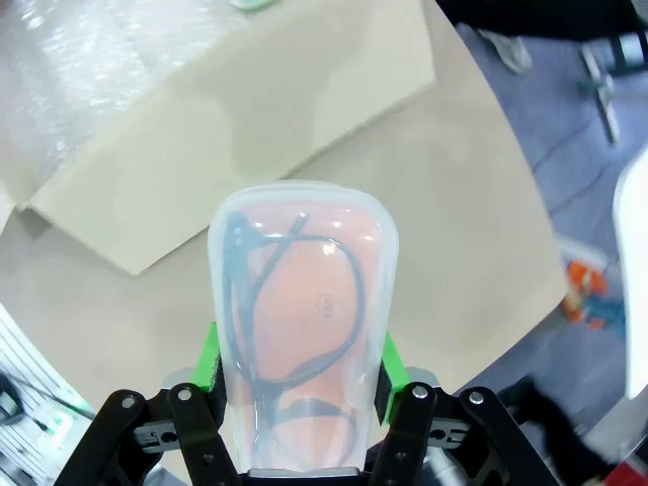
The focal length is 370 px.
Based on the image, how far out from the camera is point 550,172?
1.360 m

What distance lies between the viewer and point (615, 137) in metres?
1.338

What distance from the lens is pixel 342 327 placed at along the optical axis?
11.9 cm

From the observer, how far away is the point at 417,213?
365mm

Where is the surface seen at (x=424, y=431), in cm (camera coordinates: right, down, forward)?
(2.6, 4.7, 8.5)

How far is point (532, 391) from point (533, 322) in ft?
5.247

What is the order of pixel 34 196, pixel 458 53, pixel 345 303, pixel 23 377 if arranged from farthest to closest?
pixel 23 377 → pixel 458 53 → pixel 34 196 → pixel 345 303

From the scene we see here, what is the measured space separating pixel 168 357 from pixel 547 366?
76.40 inches

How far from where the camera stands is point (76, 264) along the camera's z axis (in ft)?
1.051

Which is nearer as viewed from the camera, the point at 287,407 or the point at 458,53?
the point at 287,407

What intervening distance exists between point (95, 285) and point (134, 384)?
0.421ft

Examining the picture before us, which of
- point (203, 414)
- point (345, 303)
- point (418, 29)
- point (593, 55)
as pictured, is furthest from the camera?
point (593, 55)

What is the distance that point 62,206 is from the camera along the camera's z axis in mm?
223

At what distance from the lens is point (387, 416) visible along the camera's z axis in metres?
0.111

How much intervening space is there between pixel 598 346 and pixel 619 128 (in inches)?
49.48

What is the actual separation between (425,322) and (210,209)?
0.874 feet

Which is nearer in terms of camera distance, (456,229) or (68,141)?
(68,141)

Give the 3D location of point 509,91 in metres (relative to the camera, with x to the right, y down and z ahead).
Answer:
(0.742, -0.637, 1.241)

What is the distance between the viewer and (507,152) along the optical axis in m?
0.363

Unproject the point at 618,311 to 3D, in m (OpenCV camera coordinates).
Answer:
(1.240, 0.257, 1.176)

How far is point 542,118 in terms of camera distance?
1291 millimetres

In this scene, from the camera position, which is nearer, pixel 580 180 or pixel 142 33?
pixel 142 33

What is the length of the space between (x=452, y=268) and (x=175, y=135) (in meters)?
0.310
